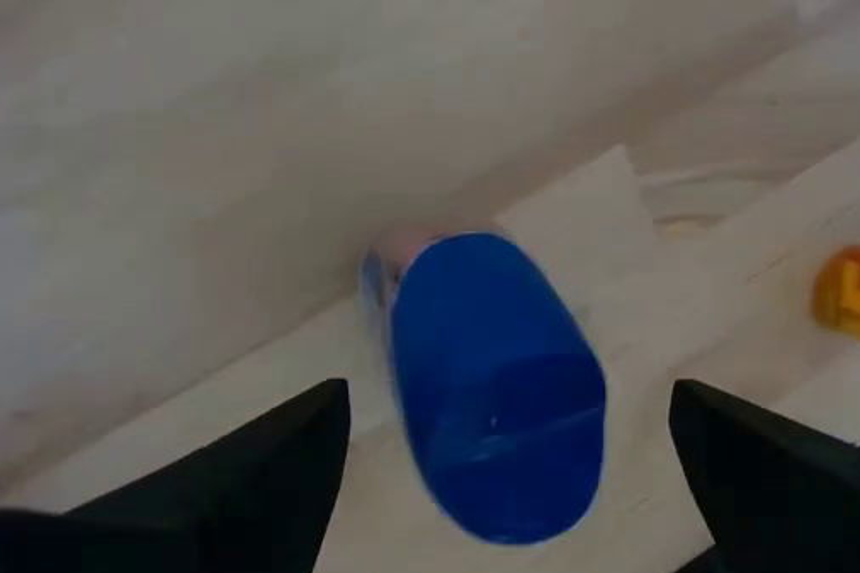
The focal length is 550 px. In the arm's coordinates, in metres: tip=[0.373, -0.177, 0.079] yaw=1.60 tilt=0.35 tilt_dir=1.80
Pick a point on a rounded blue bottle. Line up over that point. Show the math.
Rounded blue bottle: pixel (488, 383)
Where the gripper would land: (516, 407)
Gap right in the image ≈ -0.007 m
Gap up in the image ≈ 0.008 m
Image right, in the arm's axes = (cos(yaw), sin(yaw)) = (cos(1.60), sin(1.60)) = (-0.029, 1.000)
Image up, in the arm's axes = (-sin(yaw), cos(yaw)) = (-1.000, -0.029)
Move = gap right × image right + gap up × image up = -0.007 × (-0.029, 1.000) + 0.008 × (-1.000, -0.029) = (-0.008, -0.007) m
Goal = tip + move = (0.373, -0.177) + (-0.008, -0.007) = (0.365, -0.184) m
Distance to move = √((-0.008)² + (-0.007)²) = 0.011 m
Lined up already (within 0.02 m)? 0.011 < 0.02, so yes
